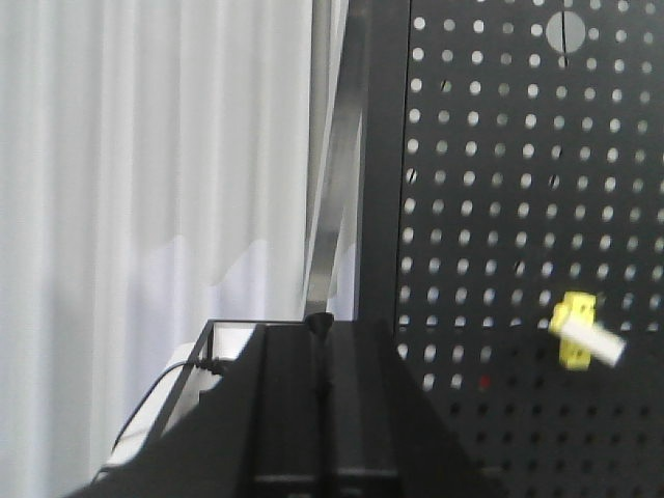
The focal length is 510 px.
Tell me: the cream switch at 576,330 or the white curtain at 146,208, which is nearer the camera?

cream switch

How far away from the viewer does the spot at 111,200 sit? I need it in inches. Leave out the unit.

38.0

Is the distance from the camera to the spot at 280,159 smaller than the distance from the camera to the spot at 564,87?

no

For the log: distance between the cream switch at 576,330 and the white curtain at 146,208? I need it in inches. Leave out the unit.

33.3

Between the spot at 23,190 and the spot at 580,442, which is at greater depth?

spot at 23,190

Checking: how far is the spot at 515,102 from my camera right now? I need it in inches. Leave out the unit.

10.9

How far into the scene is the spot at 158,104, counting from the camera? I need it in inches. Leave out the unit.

37.8

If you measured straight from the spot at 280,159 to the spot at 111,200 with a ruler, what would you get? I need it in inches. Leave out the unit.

12.9

